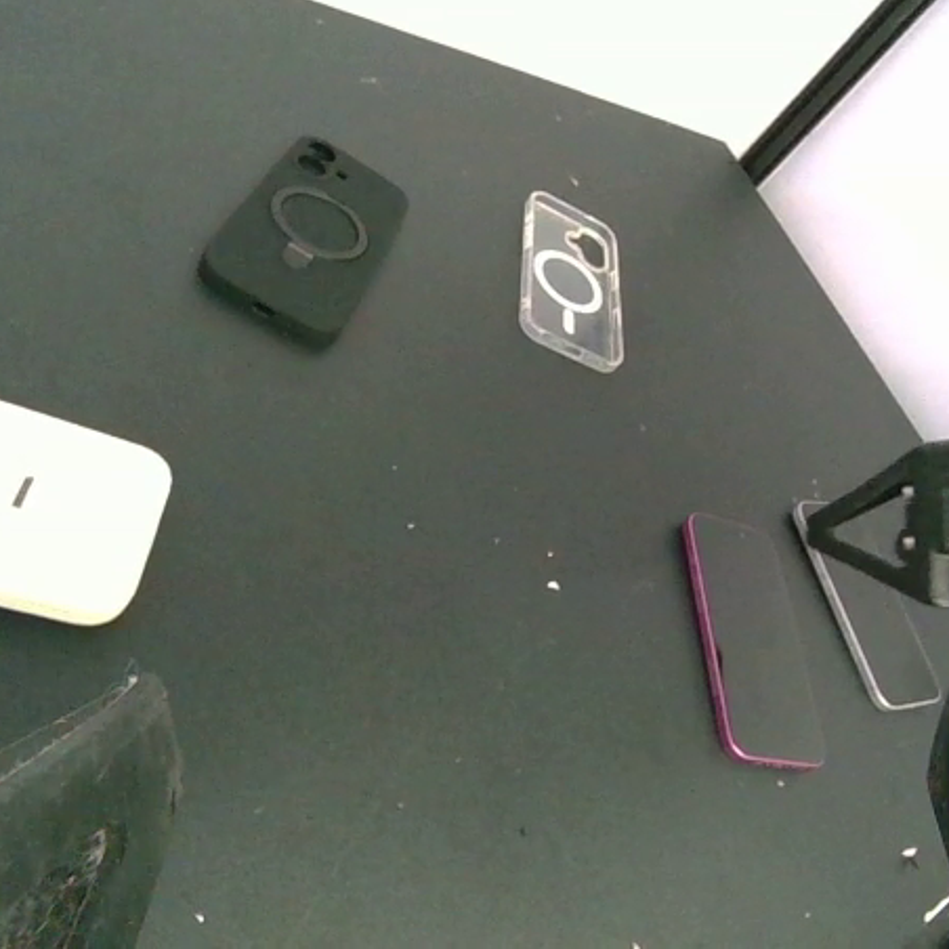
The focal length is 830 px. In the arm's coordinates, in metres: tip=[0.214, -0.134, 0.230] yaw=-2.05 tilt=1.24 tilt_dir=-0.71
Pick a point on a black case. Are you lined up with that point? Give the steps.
Black case: pixel (301, 242)
Going straight down, the gripper lands: below the picture
Gap right in the picture ≈ -0.027 m
Gap up in the picture ≈ 0.326 m
Picture right, in the arm's axes = (cos(yaw), sin(yaw)) = (cos(-2.05), sin(-2.05)) = (-0.461, -0.887)
Picture up, in the arm's axes = (-sin(yaw), cos(yaw)) = (0.887, -0.461)
Move = gap right × picture right + gap up × picture up = -0.027 × (-0.461, -0.887) + 0.326 × (0.887, -0.461) = (0.302, -0.126) m
Target = tip + move = (0.214, -0.134) + (0.302, -0.126) = (0.516, -0.260) m
Distance to move = √(0.302² + (-0.126)²) = 0.327 m
Lined up (within 0.02 m)? 0.327 ≥ 0.02, so no
